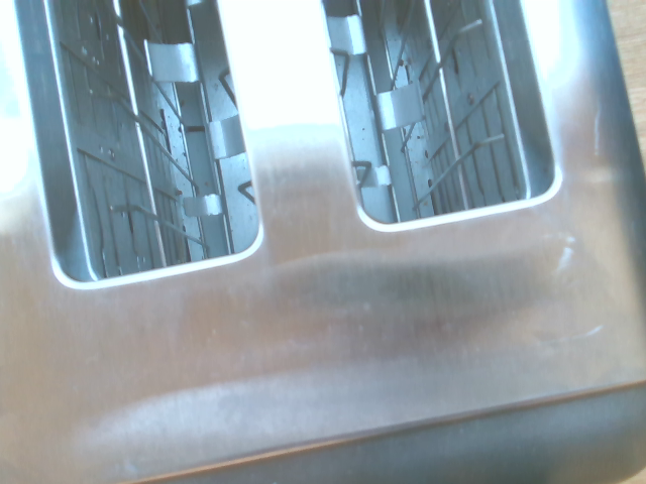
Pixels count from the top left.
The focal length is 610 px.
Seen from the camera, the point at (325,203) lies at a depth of 0.114 m.
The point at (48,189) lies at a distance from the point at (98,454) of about 0.050 m.
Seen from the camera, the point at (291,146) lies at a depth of 0.114 m.
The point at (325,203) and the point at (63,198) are 0.051 m apart.
